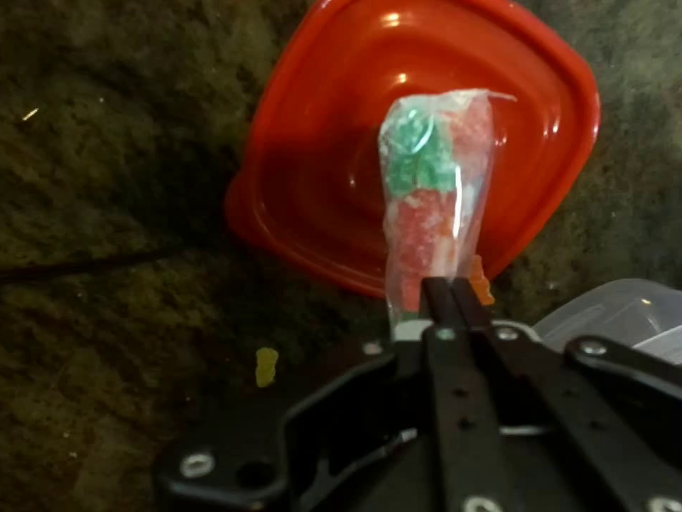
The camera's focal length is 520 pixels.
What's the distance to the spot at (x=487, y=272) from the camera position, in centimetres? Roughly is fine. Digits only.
29

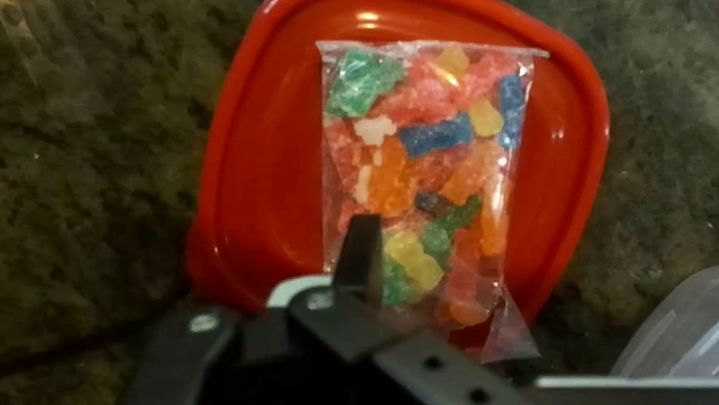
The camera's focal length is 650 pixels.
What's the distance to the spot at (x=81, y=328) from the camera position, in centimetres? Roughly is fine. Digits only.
31

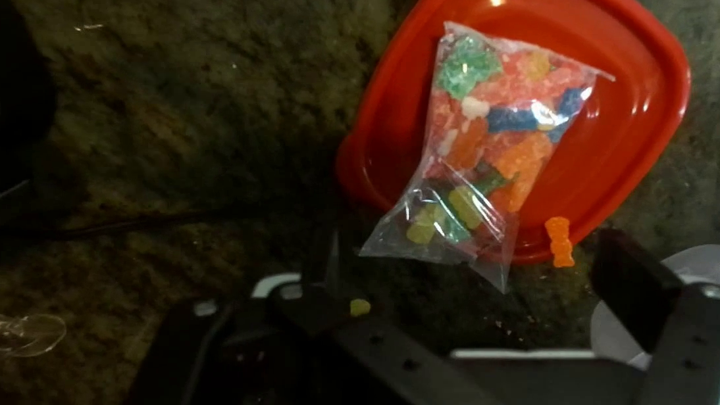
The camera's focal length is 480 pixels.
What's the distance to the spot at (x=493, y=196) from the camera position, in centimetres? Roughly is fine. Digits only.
25

